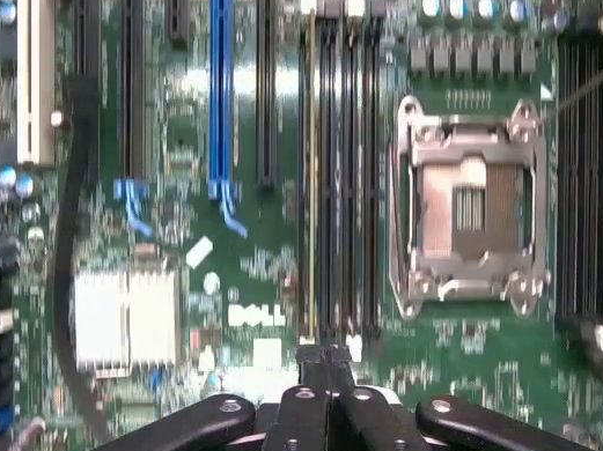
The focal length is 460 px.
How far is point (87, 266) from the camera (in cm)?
21.1
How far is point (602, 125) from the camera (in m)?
0.22
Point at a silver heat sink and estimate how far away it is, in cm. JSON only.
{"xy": [125, 317], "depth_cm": 20.3}
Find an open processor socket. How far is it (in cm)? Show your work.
Pixel: (468, 207)
Edge pixels: (465, 114), (469, 298)
Apparent size = sqrt((469 - 465)^2 + (298 - 114)^2) = 184 px
True size ≈ 8.6 cm
Distance from the camera = focal length * true size / apparent size = 460 * 8.6 / 184 = 21.5 cm
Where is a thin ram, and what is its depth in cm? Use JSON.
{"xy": [307, 160], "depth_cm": 21.3}
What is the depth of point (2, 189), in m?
0.20
